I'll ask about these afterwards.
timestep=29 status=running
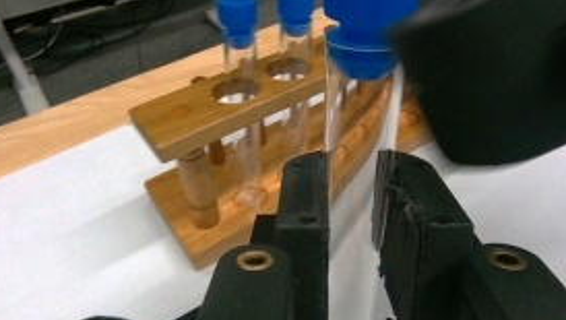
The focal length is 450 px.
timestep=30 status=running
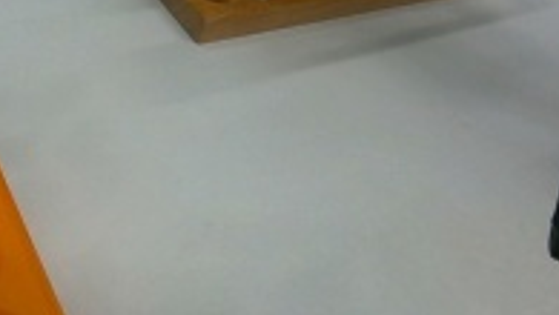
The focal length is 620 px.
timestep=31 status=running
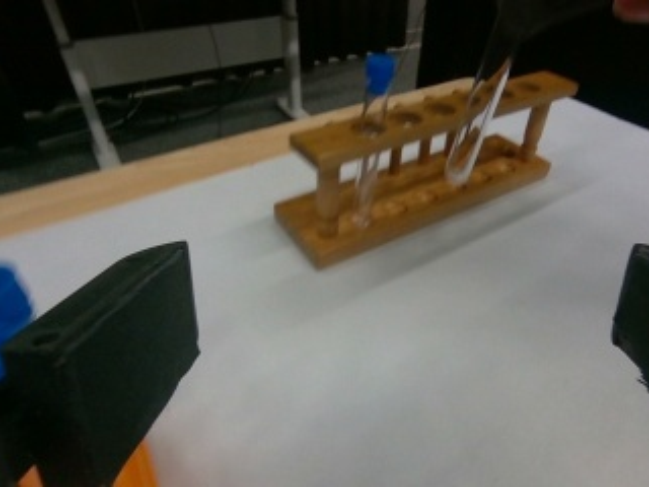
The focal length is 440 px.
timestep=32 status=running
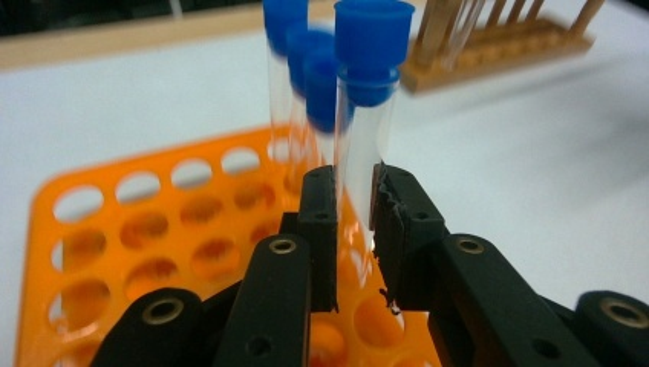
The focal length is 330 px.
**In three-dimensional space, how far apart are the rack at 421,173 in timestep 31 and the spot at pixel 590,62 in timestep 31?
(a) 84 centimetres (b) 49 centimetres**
a

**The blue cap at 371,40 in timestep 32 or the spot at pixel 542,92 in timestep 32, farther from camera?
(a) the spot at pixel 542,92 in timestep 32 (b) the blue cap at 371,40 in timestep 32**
a

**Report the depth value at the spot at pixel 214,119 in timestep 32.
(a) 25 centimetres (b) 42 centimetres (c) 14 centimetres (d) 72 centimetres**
a

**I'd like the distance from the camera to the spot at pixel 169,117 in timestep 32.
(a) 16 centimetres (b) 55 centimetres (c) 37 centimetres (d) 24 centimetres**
d

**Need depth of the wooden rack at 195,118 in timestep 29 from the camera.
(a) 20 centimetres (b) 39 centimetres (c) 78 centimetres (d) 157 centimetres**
a

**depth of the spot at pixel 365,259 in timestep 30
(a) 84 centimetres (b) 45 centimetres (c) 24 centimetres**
c

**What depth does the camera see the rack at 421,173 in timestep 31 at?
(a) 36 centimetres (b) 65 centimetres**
a

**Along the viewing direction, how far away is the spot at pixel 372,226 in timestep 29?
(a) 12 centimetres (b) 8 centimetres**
b

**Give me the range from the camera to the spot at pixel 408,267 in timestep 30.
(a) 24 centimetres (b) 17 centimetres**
a

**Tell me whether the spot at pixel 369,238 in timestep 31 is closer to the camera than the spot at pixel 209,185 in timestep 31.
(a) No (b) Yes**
b

